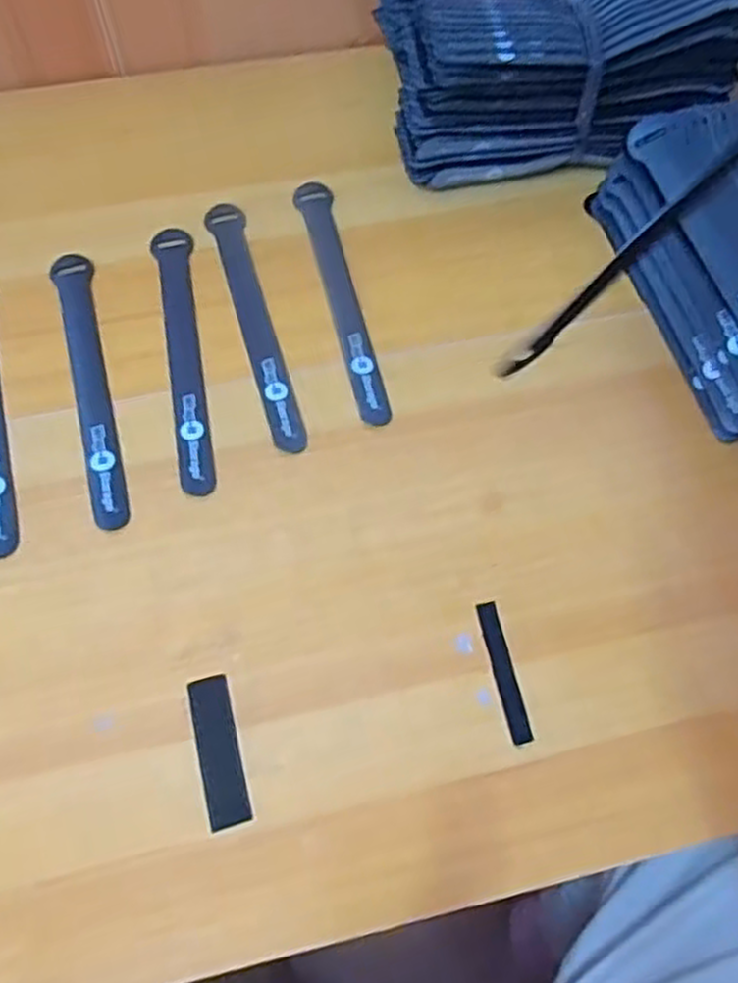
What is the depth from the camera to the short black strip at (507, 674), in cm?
38.9
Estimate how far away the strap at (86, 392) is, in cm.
46.2
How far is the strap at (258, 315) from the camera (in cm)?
48.3
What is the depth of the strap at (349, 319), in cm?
49.4
